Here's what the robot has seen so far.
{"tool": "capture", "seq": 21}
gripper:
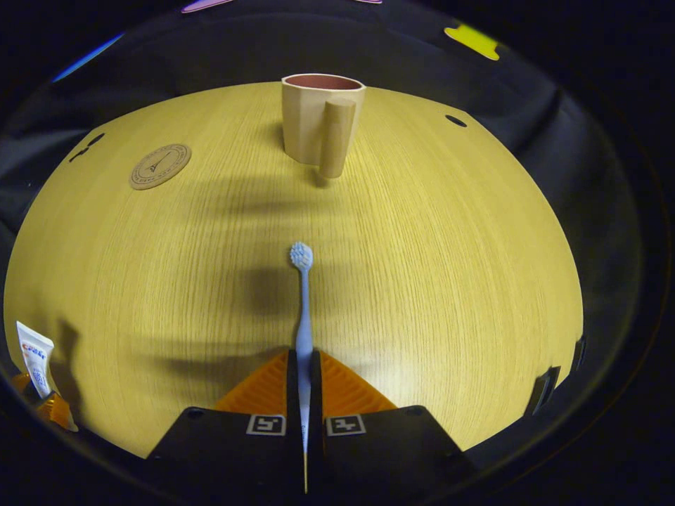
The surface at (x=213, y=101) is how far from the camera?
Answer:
0.280 metres
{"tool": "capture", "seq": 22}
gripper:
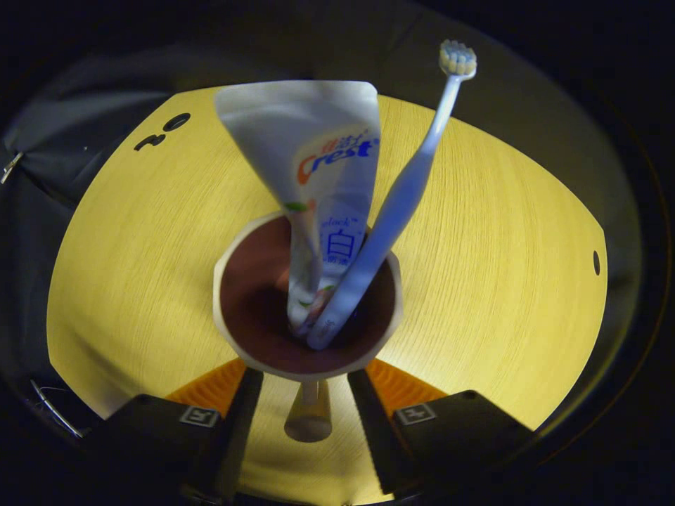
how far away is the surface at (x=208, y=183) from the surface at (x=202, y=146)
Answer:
0.078 metres
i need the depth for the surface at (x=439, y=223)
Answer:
0.209 metres
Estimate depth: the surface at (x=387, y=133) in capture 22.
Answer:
0.237 metres
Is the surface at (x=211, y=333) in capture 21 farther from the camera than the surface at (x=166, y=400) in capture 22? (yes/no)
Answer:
yes
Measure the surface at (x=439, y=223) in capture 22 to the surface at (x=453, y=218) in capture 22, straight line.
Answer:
0.021 metres
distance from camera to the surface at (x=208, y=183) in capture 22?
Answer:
0.208 metres
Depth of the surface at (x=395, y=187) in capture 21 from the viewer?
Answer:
0.219 metres
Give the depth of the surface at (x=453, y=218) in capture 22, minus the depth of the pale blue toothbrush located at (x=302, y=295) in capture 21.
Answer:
0.057 metres
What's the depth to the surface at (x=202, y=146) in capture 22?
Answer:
0.222 metres
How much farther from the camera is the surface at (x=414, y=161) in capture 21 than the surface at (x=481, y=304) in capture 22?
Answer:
0.058 metres
